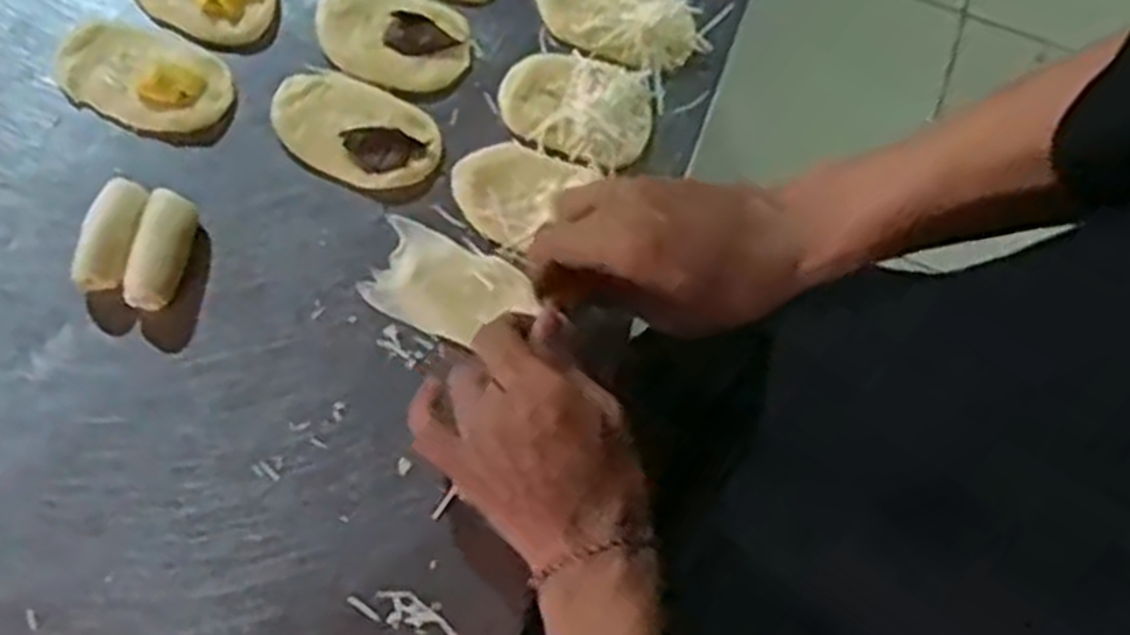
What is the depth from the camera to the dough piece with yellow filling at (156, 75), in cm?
57.4
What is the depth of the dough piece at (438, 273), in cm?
55.3
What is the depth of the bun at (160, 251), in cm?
54.7
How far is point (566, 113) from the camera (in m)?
0.56
